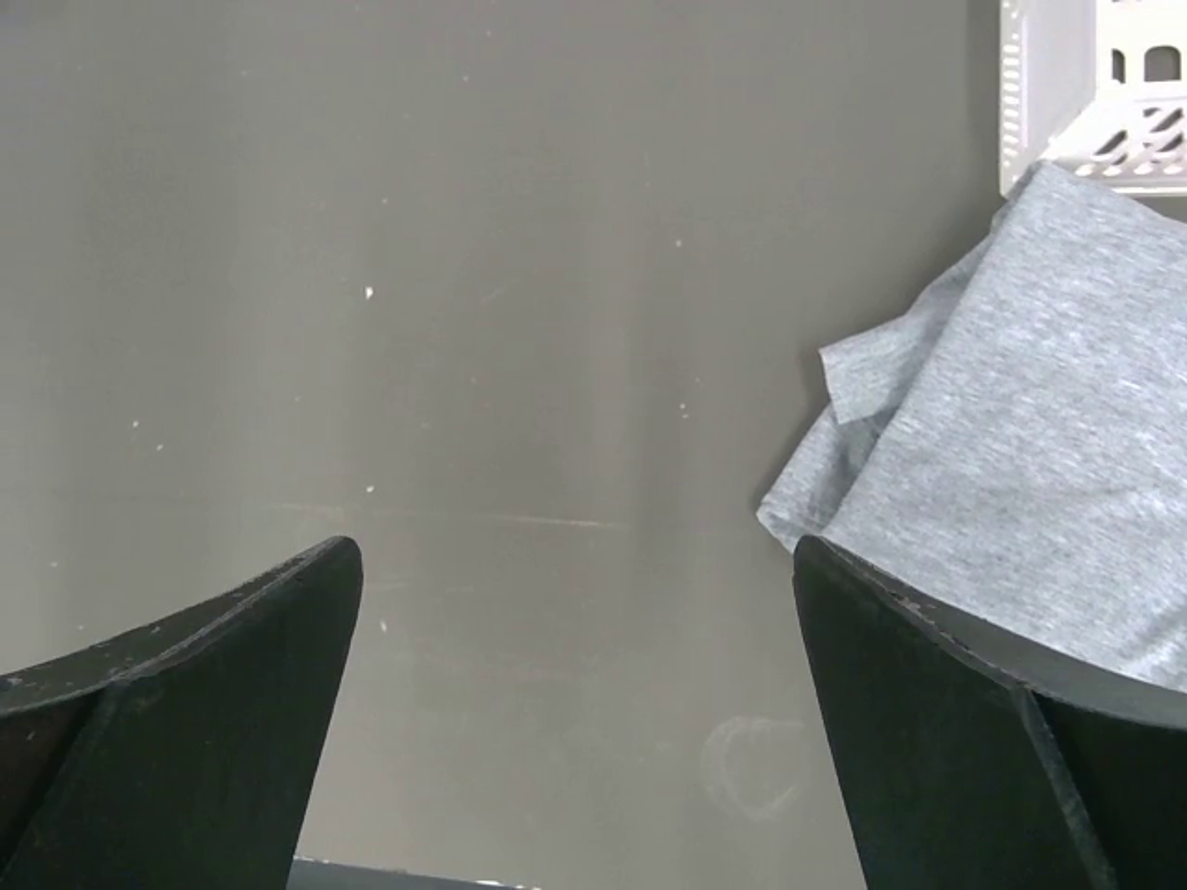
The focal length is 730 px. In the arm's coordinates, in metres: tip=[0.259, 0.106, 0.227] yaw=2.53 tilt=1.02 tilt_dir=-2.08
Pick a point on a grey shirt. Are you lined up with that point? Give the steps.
Grey shirt: pixel (1039, 418)
Going straight down, the gripper lands at: (652, 551)
Error right in the image ≈ 0.157 m
Error up in the image ≈ 0.051 m
Image right, in the arm's axes = (cos(yaw), sin(yaw)) = (cos(2.53), sin(2.53)) = (-0.819, 0.574)
Image up, in the arm's axes = (-sin(yaw), cos(yaw)) = (-0.574, -0.819)
Move = error right * image right + error up * image up = 0.157 * (-0.819, 0.574) + 0.051 * (-0.574, -0.819) = (-0.158, 0.048) m
Goal = tip + move = (0.259, 0.106) + (-0.158, 0.048) = (0.101, 0.154) m
Length of the move = sqrt((-0.158)^2 + 0.048^2) = 0.165 m
Lined up (within 0.02 m)? 0.165 >= 0.02, so no
